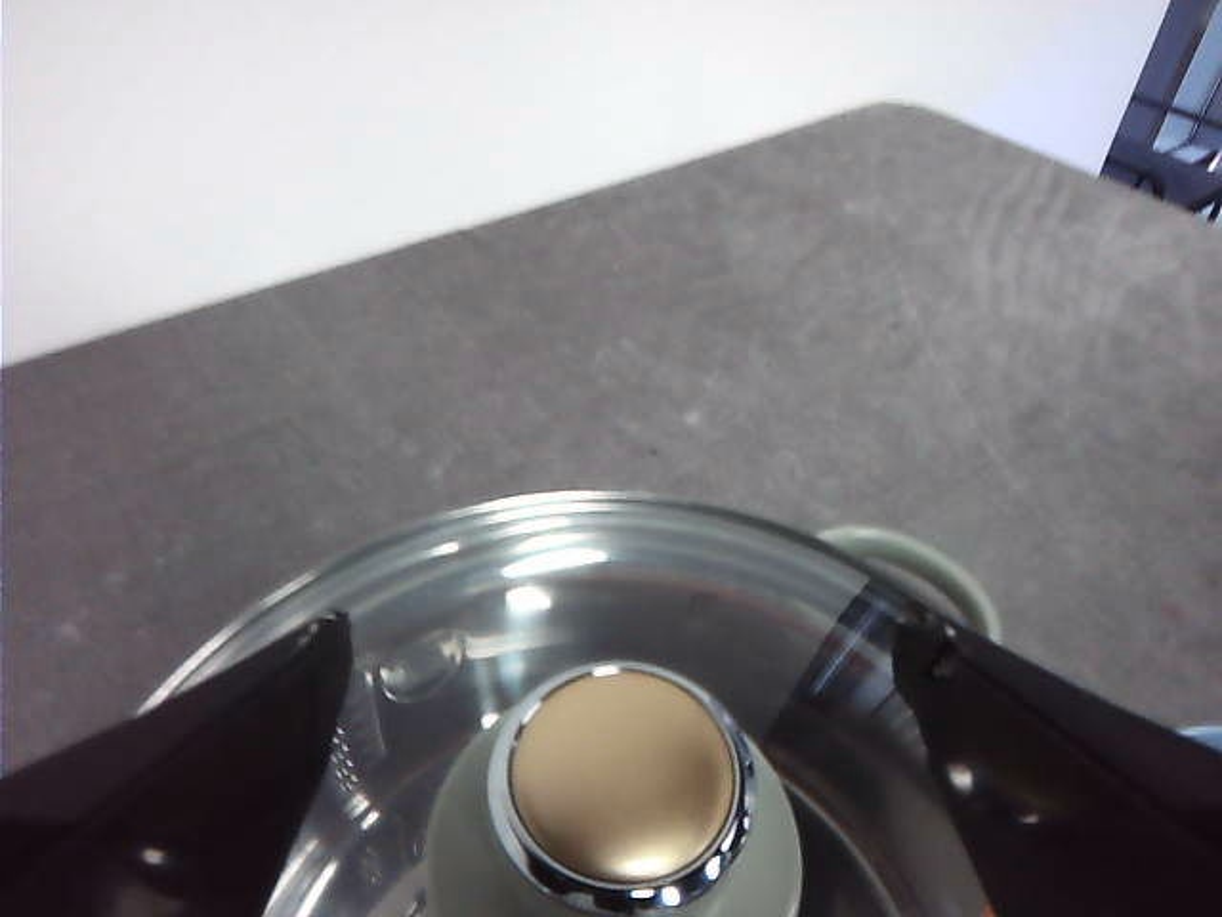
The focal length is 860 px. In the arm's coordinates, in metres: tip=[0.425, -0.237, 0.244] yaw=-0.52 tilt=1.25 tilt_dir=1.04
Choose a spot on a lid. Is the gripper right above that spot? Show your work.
Lid: at (499, 597)
Going straight down, the gripper lands at: (619, 757)
Gap right in the picture ≈ -0.036 m
Gap up in the picture ≈ 0.090 m
Picture right, in the arm's axes = (cos(yaw), sin(yaw)) = (cos(-0.52), sin(-0.52)) = (0.868, -0.497)
Picture up, in the arm's axes = (-sin(yaw), cos(yaw)) = (0.497, 0.868)
Move = gap right × picture right + gap up × picture up = -0.036 × (0.868, -0.497) + 0.090 × (0.497, 0.868) = (0.013, 0.096) m
New position = tip + move = (0.425, -0.237) + (0.013, 0.096) = (0.438, -0.141) m
Length of the move = √(0.013² + 0.096²) = 0.097 m
Lined up (within 0.02 m)? 0.097 ≥ 0.02, so no
